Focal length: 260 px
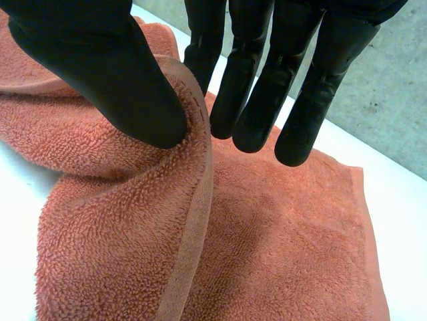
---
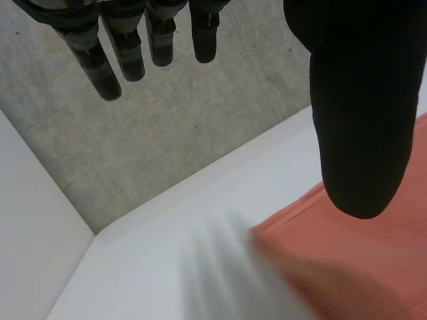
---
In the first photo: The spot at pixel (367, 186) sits 0.452 m from the camera.
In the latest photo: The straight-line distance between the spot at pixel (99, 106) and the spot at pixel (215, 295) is 0.528 m.
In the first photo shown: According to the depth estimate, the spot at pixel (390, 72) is 0.516 m from the camera.
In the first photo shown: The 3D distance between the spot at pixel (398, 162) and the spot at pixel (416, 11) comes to 0.285 m.
